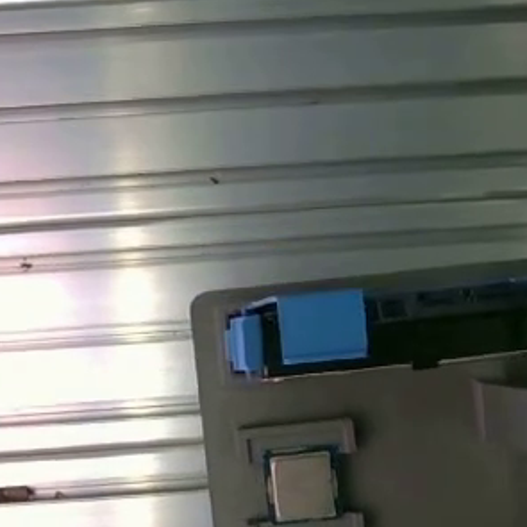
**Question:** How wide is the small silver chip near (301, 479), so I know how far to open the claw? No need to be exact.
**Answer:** 0.03 m.

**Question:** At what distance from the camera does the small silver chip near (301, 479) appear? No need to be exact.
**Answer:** 0.35 m.

